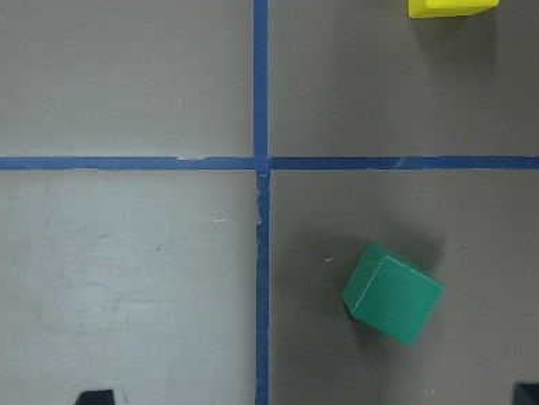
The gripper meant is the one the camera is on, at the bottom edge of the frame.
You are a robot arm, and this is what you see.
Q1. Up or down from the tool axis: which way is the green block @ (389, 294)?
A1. You'd move down.

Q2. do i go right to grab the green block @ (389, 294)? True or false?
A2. True

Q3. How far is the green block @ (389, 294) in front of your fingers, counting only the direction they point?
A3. It's 284 millimetres.

